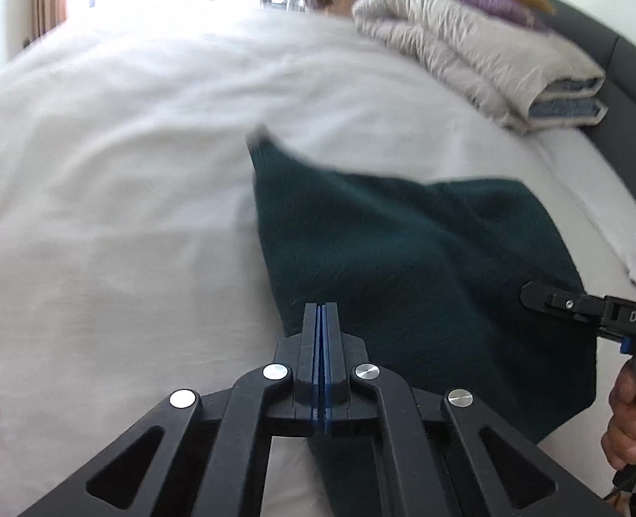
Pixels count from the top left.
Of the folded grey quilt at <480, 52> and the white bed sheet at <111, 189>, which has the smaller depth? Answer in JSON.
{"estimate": "white bed sheet"}
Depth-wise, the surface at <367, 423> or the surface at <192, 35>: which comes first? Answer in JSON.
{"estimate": "surface at <367, 423>"}
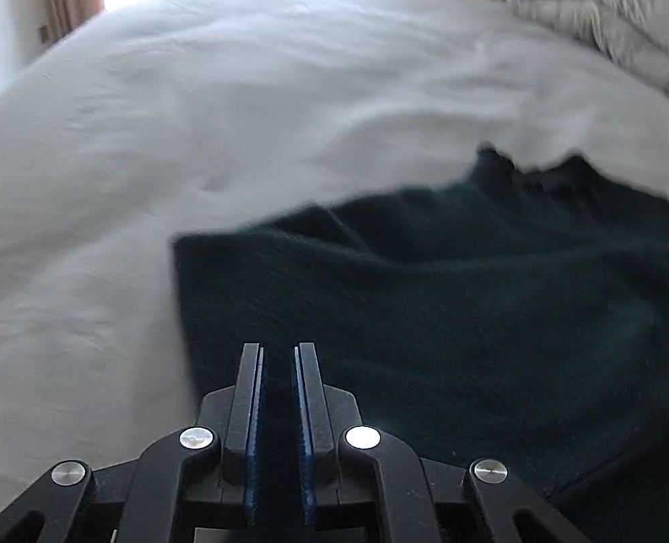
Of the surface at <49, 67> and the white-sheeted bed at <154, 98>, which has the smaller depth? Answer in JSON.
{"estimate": "white-sheeted bed at <154, 98>"}
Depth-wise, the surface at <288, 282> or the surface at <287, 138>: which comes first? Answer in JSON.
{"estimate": "surface at <288, 282>"}
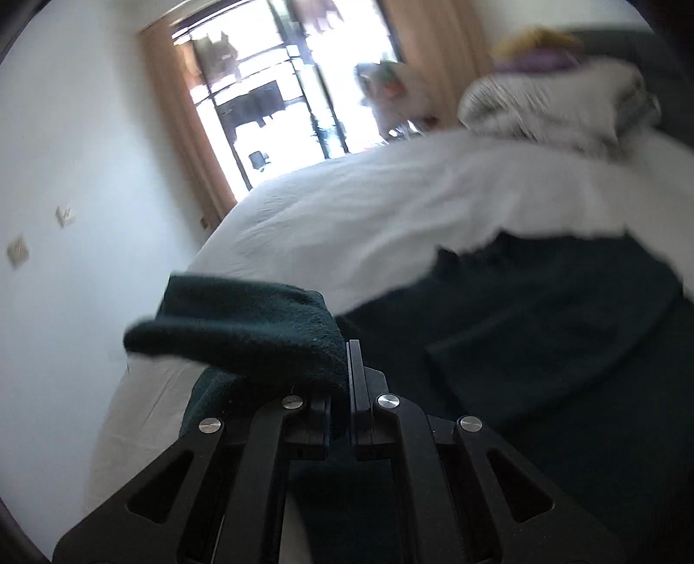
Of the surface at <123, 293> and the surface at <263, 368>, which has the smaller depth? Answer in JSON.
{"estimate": "surface at <263, 368>"}
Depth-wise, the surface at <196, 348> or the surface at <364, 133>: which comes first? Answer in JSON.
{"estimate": "surface at <196, 348>"}
